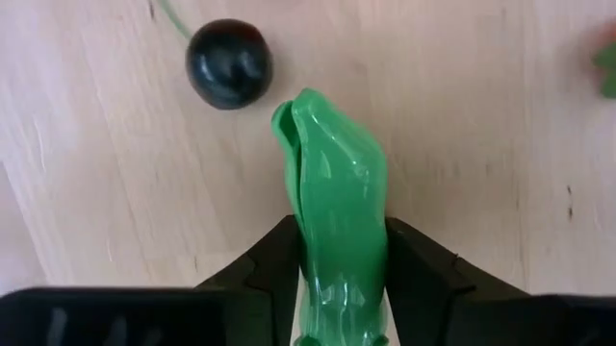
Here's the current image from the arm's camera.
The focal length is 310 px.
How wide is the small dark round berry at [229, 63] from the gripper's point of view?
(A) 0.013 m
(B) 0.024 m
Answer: (B) 0.024 m
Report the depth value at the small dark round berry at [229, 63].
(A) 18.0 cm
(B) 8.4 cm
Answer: (B) 8.4 cm
